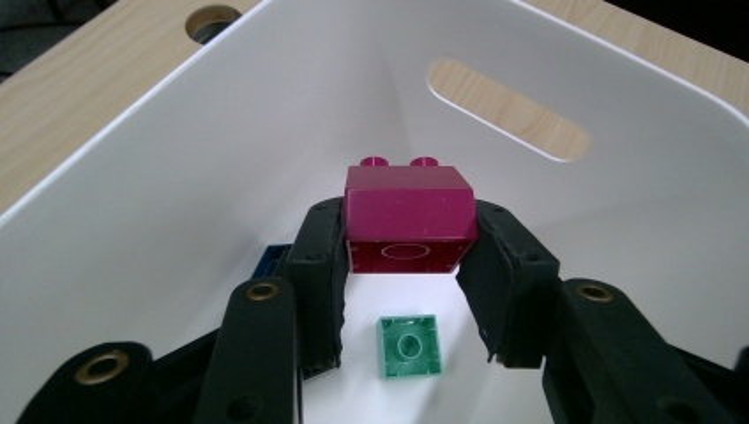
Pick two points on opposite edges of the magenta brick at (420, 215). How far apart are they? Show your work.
Actual size ≈ 3.2 cm
Endpoints: (345, 215), (476, 215)
Size in the image = 476 - 345 = 131 px
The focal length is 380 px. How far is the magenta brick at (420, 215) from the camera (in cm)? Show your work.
Distance = focal length × actual size / size in the image = 380 × 3.2 / 131 = 9.3 cm
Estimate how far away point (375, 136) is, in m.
0.244
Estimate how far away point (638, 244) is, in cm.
16.7
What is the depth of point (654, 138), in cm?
15.0
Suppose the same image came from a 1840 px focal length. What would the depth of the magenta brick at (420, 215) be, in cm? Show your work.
Distance = focal length × actual size / size in the image = 1840 × 3.2 / 131 = 44.9 cm
